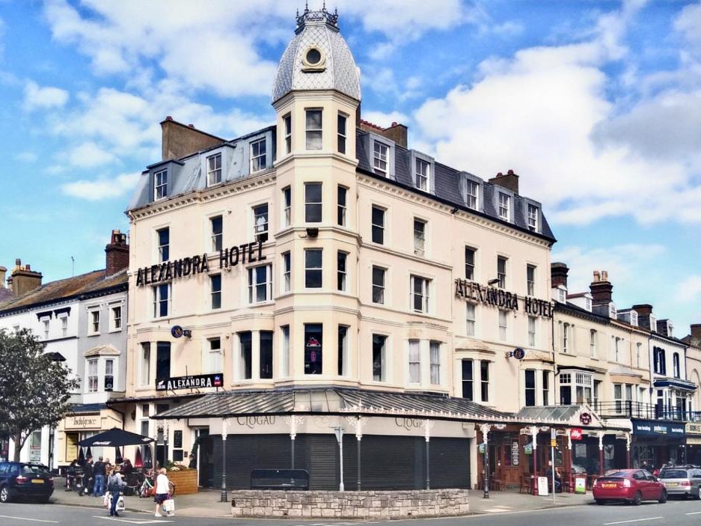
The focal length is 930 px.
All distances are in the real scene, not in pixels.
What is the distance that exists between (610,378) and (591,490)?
12.2m

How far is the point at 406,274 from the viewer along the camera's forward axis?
145 ft

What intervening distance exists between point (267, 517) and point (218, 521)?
2.24 meters

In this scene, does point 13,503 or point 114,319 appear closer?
point 13,503

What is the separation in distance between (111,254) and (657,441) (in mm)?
37497

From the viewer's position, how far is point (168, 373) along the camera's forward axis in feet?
148

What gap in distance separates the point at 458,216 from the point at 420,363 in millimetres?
8714

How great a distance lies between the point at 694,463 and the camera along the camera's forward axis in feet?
226

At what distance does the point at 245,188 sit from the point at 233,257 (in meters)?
3.32

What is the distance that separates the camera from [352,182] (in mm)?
41031

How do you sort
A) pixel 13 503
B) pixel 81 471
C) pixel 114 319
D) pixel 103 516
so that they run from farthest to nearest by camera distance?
1. pixel 114 319
2. pixel 81 471
3. pixel 13 503
4. pixel 103 516

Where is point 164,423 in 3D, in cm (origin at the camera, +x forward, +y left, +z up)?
(3948, 793, -684)

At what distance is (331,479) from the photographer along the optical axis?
123 feet

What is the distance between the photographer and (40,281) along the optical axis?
65089 mm

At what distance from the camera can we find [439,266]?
46.1 meters

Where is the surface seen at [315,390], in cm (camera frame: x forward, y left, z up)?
(3856, 146, -529)

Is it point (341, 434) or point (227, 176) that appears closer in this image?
point (341, 434)

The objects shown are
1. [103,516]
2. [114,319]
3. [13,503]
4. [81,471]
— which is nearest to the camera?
[103,516]

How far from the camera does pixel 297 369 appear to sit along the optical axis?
127ft

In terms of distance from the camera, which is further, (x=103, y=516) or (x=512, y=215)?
(x=512, y=215)

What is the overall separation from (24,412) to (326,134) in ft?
64.7

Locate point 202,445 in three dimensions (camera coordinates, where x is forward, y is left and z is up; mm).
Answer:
(42790, 6831, -8418)

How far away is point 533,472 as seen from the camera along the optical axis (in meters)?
48.4
